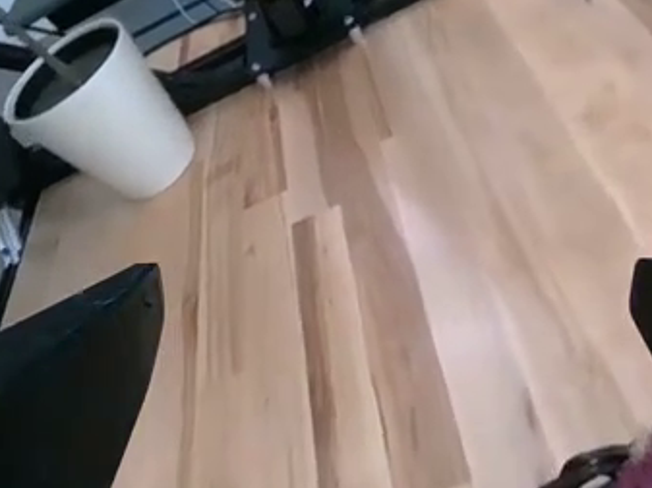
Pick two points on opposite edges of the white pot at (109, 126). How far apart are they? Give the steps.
Actual span ≈ 11.1 cm
Opposite edges: (58, 156), (156, 80)
Apparent span = √((156 − 58)² + (156 − 80)²) = 124 px
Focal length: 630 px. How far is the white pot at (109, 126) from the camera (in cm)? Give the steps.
Distance from the camera = focal length × actual span ÷ apparent span = 630 × 11.1 ÷ 124 = 56.4 cm
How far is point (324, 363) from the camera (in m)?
0.409
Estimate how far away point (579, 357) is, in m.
0.340
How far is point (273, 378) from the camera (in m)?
0.419
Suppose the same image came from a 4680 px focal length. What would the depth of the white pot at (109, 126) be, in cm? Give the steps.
Distance from the camera = focal length × actual span ÷ apparent span = 4680 × 11.1 ÷ 124 = 418.9 cm
